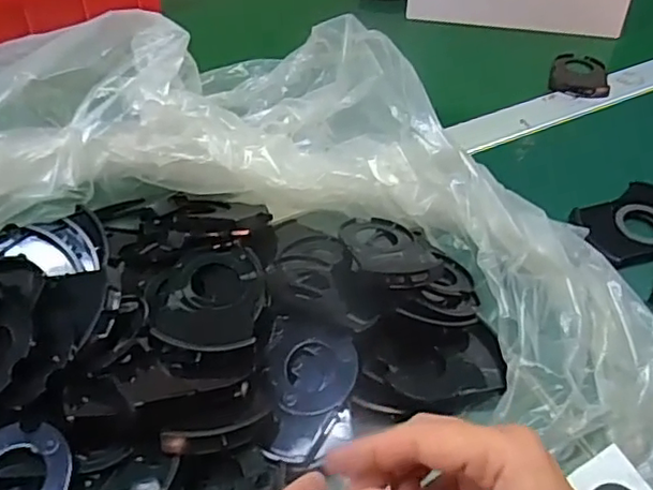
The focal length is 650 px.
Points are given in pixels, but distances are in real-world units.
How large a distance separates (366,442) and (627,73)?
0.53 meters

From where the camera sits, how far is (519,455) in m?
0.26

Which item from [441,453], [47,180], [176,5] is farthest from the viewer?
[176,5]

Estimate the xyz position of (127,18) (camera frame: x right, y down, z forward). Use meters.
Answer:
(-0.152, -0.175, 0.494)

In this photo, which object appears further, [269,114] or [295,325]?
[269,114]

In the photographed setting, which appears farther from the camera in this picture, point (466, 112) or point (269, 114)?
point (466, 112)

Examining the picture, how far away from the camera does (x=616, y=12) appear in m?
0.65

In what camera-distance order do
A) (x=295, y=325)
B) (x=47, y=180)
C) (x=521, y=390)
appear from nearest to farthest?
1. (x=521, y=390)
2. (x=295, y=325)
3. (x=47, y=180)

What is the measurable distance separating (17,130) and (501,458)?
1.217ft

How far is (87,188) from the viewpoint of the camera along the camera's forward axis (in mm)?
472

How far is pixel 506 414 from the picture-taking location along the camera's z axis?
0.36 metres

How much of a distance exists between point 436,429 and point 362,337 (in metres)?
0.12

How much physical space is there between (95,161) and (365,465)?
0.28 m

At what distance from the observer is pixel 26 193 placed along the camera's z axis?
1.483 ft

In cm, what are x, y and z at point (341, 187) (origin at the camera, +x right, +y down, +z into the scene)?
(1.2, -4.3, 46.3)

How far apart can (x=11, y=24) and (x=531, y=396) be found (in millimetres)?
576

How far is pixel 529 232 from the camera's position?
435mm

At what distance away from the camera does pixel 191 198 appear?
1.597 ft

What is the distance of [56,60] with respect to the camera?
45.9 cm

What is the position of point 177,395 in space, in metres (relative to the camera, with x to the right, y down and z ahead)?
(-0.076, 0.077, 0.349)

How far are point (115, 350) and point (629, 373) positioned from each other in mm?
298

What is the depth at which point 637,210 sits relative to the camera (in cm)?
48.4

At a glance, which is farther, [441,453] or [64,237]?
[64,237]
